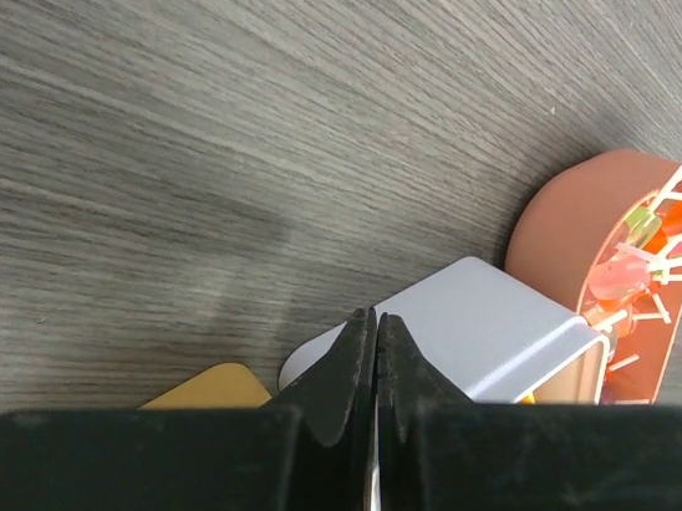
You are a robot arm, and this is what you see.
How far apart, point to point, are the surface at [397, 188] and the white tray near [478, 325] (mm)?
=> 54 mm
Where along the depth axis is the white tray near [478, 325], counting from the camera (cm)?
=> 18.1 cm
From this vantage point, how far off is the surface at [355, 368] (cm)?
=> 9.7 cm
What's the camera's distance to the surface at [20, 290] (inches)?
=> 5.1 in
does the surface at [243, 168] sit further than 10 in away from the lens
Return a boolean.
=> false
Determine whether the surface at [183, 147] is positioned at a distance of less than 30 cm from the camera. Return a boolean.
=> true
